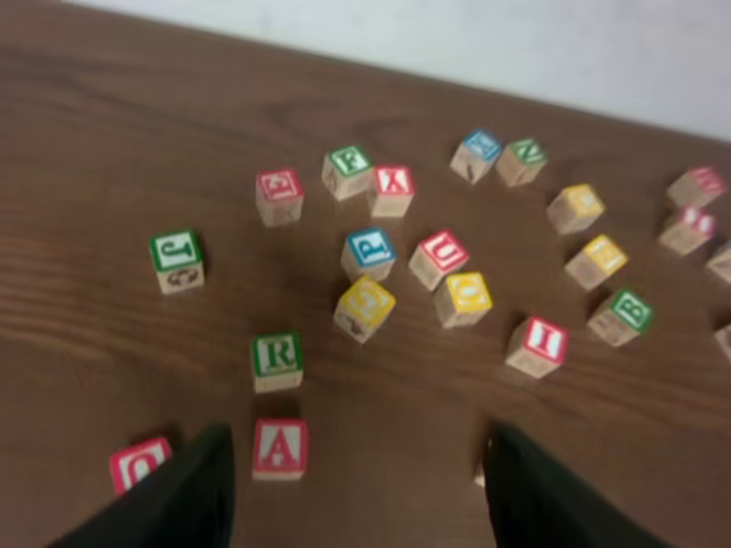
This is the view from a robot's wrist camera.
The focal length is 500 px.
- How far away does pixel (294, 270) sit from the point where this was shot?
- 37.8 cm
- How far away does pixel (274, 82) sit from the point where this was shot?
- 47.4 cm
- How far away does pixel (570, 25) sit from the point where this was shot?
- 47.5 cm
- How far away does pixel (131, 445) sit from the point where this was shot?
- 29.6 cm
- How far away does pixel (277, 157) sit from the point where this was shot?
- 43.0 cm
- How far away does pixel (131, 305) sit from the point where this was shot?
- 33.8 cm
